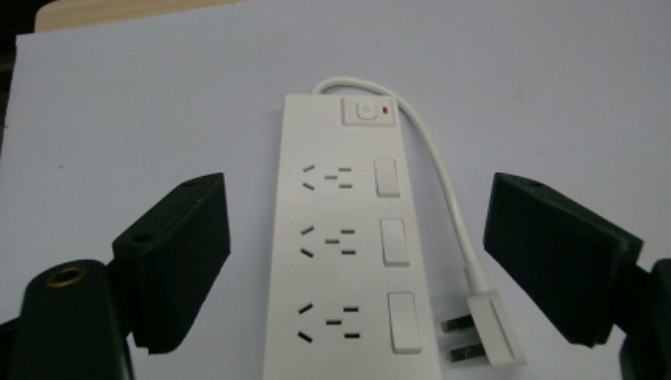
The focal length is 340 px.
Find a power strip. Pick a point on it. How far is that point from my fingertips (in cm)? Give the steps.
Where the fingertips would meet: pixel (366, 196), depth ≈ 11.2 cm
Power strip: pixel (350, 331), depth ≈ 17.2 cm
Forward = object depth - fingertip depth = 17.2 - 11.2 = 6.0 cm
Right of the fingertips ≈ -0.2 cm
Down from the fingertips ≈ 6.9 cm
Distance = √(forward² + right² + down²) = √(6.0² + (-0.2)² + 6.9²) = 9.1 cm
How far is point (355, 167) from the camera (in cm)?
22.7
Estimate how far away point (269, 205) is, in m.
0.238
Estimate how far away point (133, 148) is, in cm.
25.9
